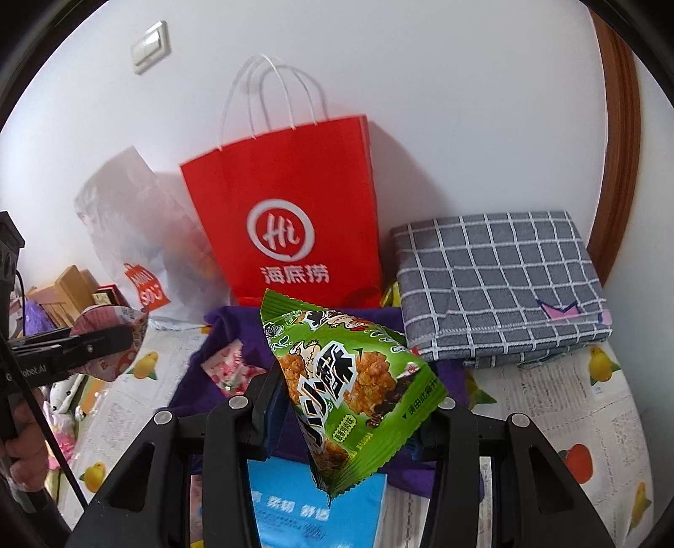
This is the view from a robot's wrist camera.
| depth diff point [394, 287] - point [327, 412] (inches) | 11.1 |
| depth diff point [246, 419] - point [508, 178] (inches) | -10.0 |
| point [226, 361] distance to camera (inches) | 12.5 |
